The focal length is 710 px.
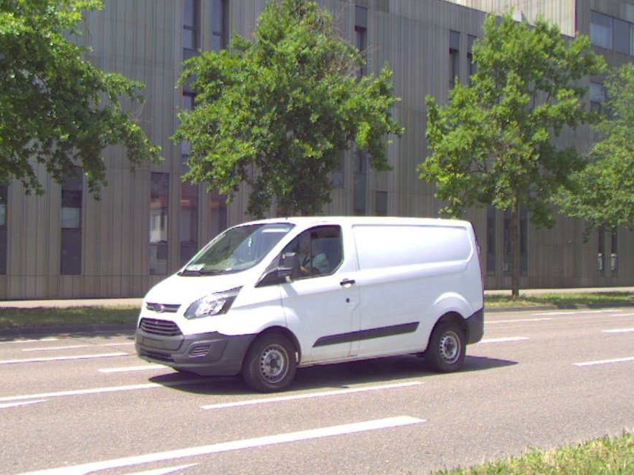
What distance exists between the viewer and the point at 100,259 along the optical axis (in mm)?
24225

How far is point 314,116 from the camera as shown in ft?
63.4

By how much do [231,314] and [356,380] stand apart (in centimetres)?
164

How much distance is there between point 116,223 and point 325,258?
17497 millimetres

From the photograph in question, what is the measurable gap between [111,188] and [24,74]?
34.5 ft

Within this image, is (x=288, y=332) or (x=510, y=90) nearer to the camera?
(x=288, y=332)

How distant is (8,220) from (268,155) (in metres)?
8.81

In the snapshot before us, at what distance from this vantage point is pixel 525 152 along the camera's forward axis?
29.2 meters

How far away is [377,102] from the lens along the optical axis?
19049 millimetres

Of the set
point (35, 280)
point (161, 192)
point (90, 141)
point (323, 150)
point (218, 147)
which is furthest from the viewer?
point (161, 192)

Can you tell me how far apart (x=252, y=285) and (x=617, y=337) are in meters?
8.53

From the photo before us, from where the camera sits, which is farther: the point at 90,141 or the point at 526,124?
the point at 526,124

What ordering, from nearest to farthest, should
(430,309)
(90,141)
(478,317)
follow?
(430,309) < (478,317) < (90,141)

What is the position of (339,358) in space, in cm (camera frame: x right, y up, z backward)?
(28, -164, -1025)

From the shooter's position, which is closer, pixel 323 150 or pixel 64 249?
pixel 323 150

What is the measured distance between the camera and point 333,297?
856cm

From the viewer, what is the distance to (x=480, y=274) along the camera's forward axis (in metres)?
10.4

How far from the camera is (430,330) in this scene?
9.69 metres

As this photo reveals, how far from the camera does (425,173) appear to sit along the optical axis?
29.2 meters

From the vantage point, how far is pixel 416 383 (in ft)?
27.0

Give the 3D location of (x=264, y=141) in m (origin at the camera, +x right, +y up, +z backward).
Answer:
(-1.62, 2.82, -21.79)

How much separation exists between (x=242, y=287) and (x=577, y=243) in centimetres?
3862

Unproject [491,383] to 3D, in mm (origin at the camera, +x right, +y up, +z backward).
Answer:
(1886, -1563, -8398)
